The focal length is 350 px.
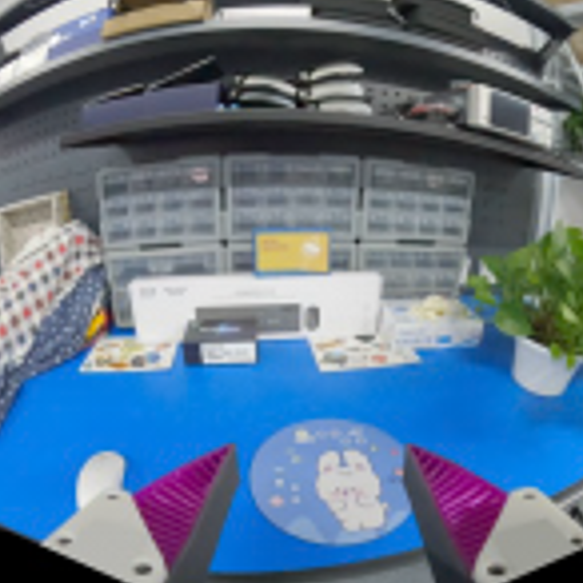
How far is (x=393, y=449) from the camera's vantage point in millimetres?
428

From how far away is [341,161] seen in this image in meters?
0.689

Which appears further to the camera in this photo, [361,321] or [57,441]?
[361,321]

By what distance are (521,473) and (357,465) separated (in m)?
0.238

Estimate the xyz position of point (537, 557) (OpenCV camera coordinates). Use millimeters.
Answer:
(60, 65, 49)

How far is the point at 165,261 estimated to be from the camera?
0.734m

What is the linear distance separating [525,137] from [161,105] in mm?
688

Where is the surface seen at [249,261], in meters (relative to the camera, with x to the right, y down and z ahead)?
(-0.091, -0.065, 0.749)

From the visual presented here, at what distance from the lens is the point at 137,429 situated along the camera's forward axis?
468 mm

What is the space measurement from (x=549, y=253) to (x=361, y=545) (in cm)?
61.5

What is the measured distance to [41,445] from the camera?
397 mm

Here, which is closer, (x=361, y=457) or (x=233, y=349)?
(x=361, y=457)

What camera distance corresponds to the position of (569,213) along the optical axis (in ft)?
3.132

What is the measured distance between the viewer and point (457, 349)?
698 millimetres

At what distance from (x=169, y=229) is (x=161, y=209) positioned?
1.87 inches

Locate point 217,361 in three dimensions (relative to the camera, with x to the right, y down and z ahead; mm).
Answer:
(-141, 130, 645)

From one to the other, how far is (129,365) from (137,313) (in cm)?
11.6

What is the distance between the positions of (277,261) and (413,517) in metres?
0.513

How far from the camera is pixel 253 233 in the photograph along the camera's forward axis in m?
0.673

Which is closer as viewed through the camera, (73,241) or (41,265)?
(41,265)

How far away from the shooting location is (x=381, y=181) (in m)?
0.712

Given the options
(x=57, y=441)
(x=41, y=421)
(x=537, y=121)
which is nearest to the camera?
(x=57, y=441)

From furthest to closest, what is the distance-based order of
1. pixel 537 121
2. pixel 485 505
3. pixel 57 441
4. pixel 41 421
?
pixel 537 121 > pixel 41 421 > pixel 57 441 > pixel 485 505
